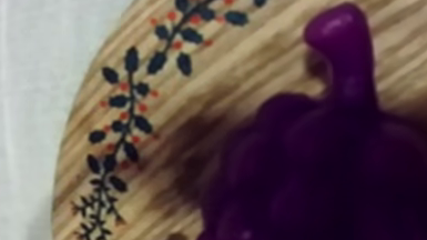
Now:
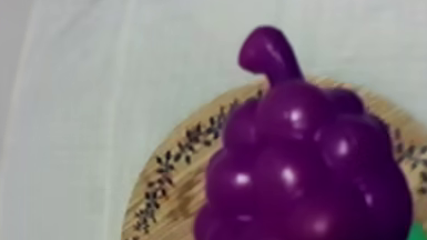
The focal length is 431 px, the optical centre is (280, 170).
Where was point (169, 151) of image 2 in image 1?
[132, 49]
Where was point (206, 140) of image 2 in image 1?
[234, 10]
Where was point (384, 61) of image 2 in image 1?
out of view
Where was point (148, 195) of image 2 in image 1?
[94, 161]
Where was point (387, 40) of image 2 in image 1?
out of view
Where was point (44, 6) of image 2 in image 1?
out of view
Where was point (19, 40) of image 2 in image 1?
out of view
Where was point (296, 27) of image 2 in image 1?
out of view
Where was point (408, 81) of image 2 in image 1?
out of view
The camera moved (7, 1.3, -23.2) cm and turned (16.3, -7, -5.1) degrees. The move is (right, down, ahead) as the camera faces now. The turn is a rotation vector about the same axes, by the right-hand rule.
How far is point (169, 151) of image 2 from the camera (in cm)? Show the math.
Same point in image 1: (132, 49)
Lens distortion: too large to triangulate
Depth by eye ≈ 38.7 cm
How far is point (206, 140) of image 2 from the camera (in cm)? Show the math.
Same point in image 1: (234, 10)
Lens distortion: too large to triangulate
Depth by eye ≈ 37.7 cm
